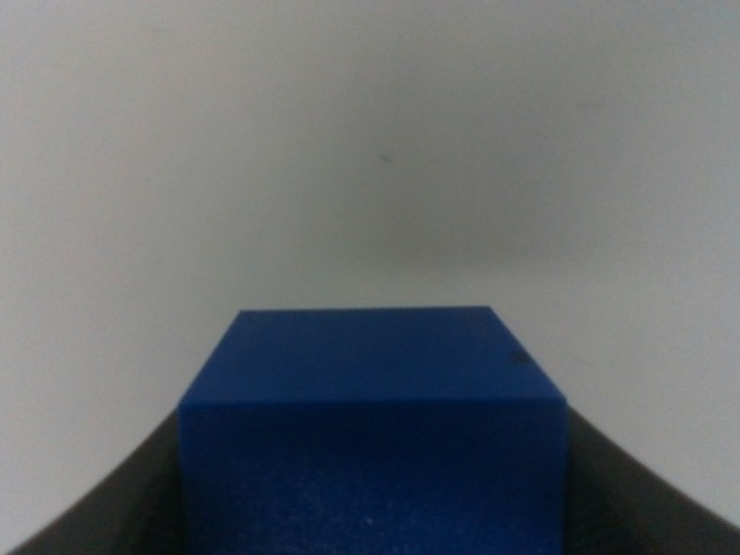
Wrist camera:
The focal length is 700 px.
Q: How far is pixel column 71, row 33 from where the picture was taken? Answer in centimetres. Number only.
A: 18.1
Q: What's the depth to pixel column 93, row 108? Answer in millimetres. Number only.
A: 186
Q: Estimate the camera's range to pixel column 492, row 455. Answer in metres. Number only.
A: 0.100
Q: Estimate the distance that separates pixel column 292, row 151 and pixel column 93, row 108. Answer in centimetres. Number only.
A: 5.4
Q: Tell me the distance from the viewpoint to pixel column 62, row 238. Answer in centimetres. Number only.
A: 19.3
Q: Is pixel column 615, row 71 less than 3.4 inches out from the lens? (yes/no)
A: No.
